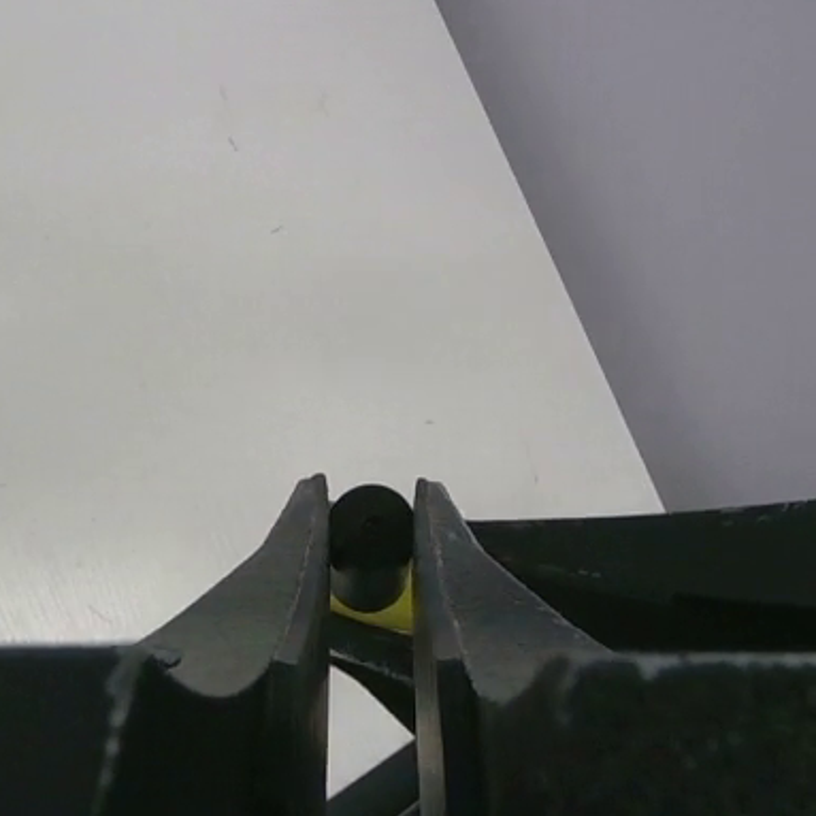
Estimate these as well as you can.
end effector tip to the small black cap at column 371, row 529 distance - 1.2 cm
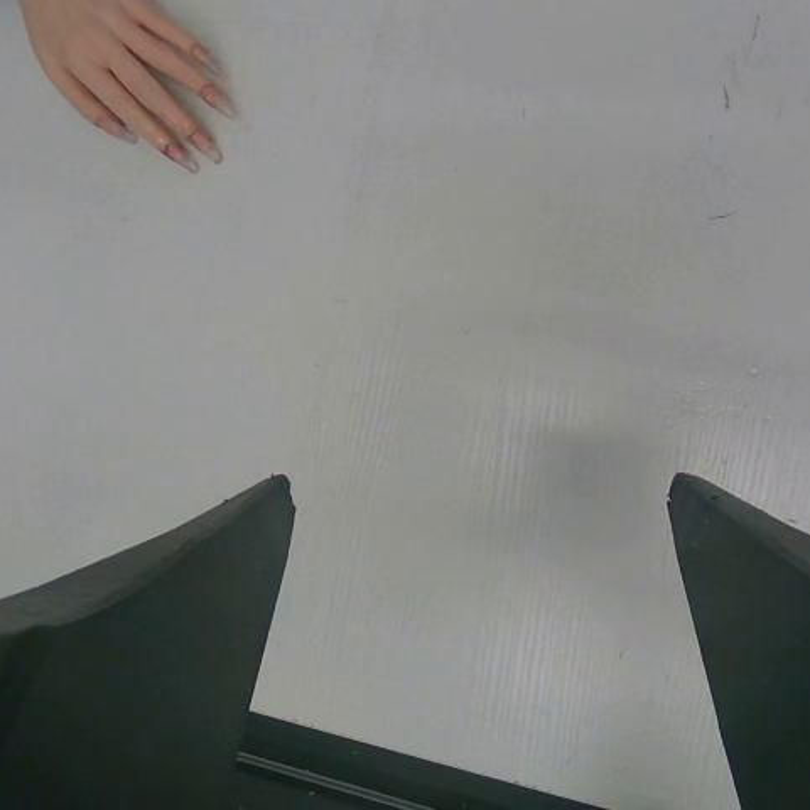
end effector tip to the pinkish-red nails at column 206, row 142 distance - 38.6 cm
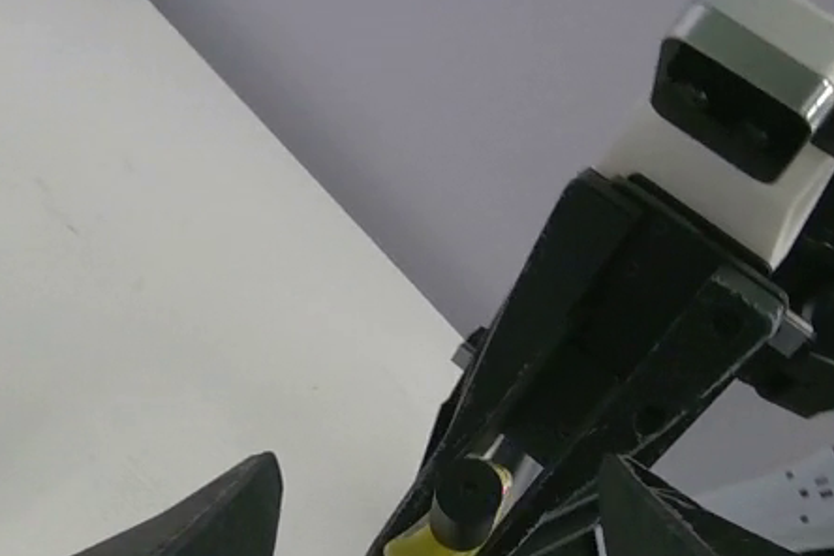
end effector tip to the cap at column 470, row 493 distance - 4.1 cm
